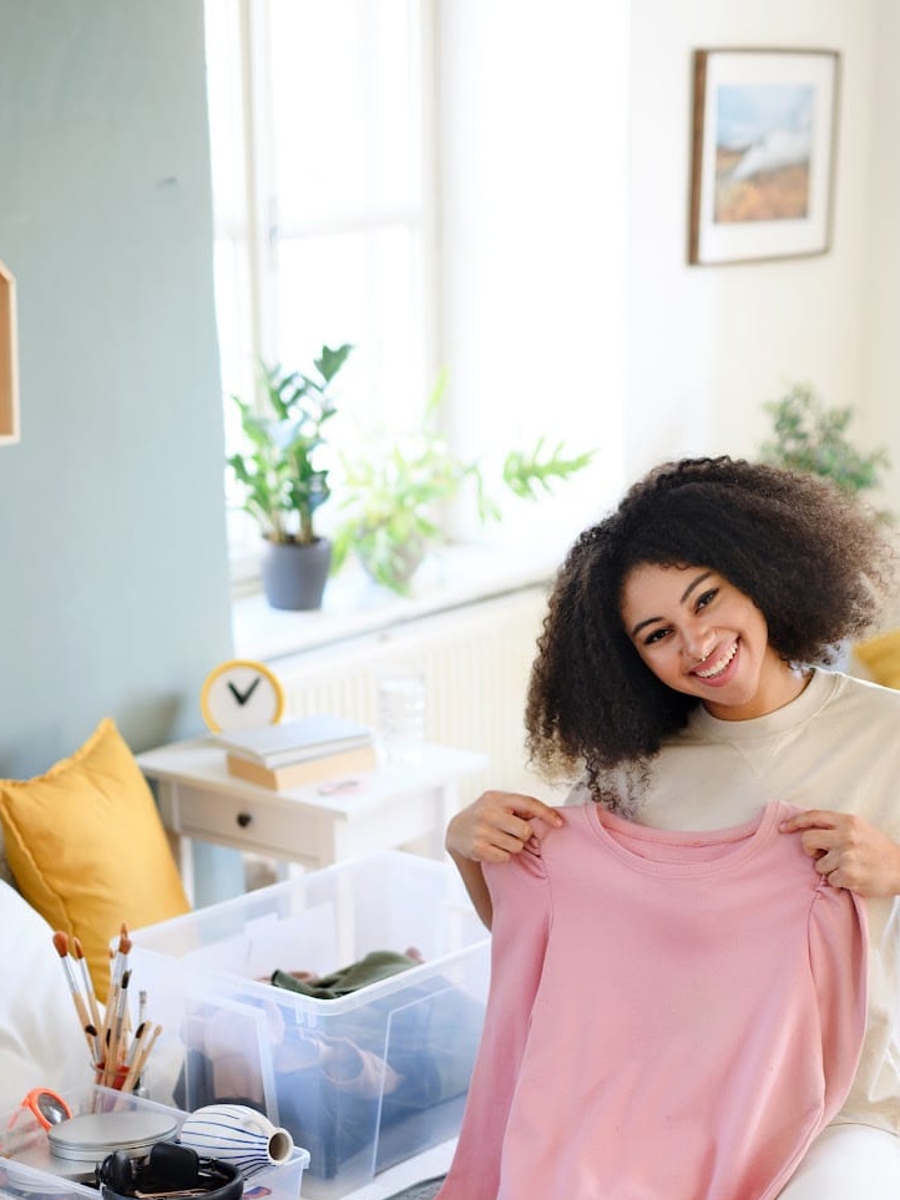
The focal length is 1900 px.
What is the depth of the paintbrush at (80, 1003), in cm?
225.2
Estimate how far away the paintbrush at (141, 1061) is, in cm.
224.0
